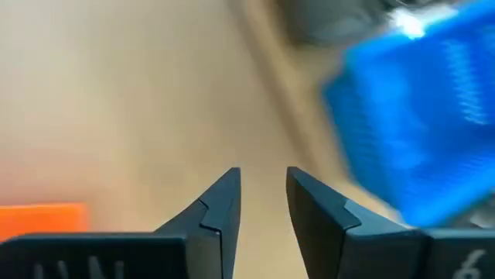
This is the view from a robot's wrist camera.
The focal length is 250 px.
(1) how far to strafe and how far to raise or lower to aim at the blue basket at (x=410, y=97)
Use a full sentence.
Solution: Centering the claw on the blue basket at (x=410, y=97) means moving it 5.8 inches to the right and 0.4 inches up.
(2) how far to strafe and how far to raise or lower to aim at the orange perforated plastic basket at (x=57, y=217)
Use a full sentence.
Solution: Centering the claw on the orange perforated plastic basket at (x=57, y=217) means moving it 6.2 inches to the left and 2.7 inches down.
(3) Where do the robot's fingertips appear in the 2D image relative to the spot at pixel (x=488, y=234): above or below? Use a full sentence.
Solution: In the 2D image, the robot's fingertips are above the spot at pixel (x=488, y=234).
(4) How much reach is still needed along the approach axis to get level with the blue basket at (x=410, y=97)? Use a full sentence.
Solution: Counting only the direction the gripper points, the blue basket at (x=410, y=97) is ahead of the jaw tips by 5.8 inches.
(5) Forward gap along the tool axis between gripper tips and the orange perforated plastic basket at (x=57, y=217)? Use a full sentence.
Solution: Along where the gripper points, the separation between its tips and the orange perforated plastic basket at (x=57, y=217) is 2.6 inches.
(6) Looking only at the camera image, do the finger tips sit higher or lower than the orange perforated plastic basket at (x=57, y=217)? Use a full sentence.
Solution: In the camera image, the finger tips appear higher than the orange perforated plastic basket at (x=57, y=217).
